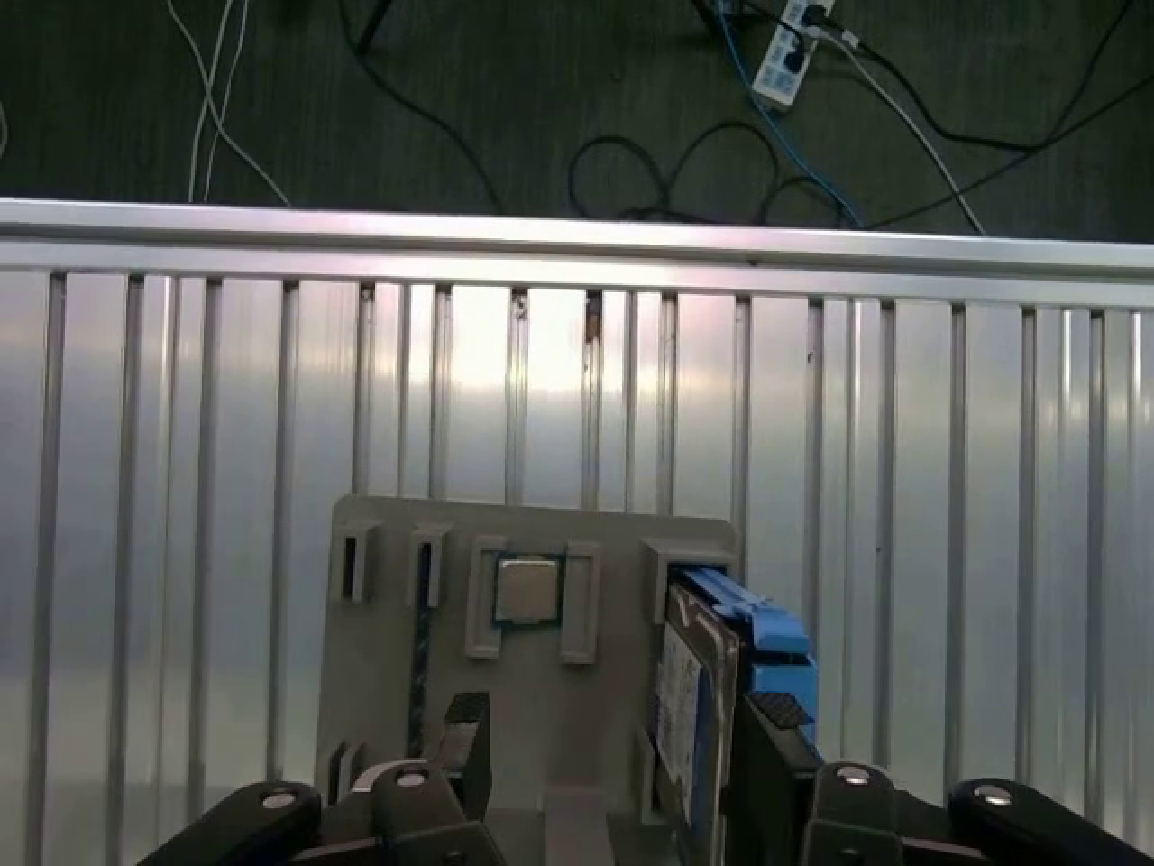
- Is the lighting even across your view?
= No, the metal surface has a bright glare while the floor beyond it is dark.
- The square processor chip at 525,590 — depth, in centimeters? A rough figure will do.
= 36
- I'm curious how wide the square processor chip at 525,590 is. (in centimeters) A rough figure will do.
= 3
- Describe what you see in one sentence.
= My two black gripper fingers are over a grey holder with computer parts in it, including a processor chip and a hard drive, on a ribbed metal surface with cables and a power strip on the dark floor beyond.
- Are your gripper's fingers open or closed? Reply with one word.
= Open
